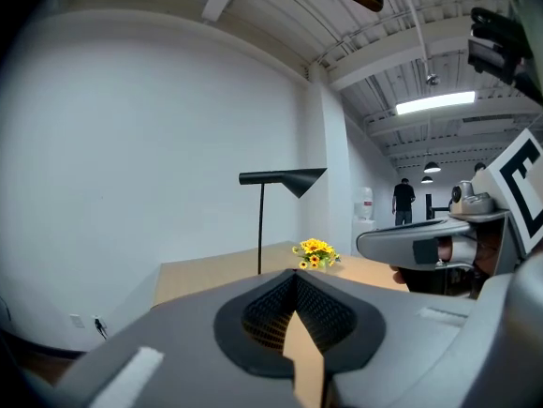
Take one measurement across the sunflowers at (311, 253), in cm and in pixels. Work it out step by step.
Real span ≈ 19.7 cm
Endpoints: (294, 253), (337, 253)
Span in the image = 337 - 294 = 43 px
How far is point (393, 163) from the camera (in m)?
4.20
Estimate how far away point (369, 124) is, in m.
2.64
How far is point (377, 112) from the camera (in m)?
2.30
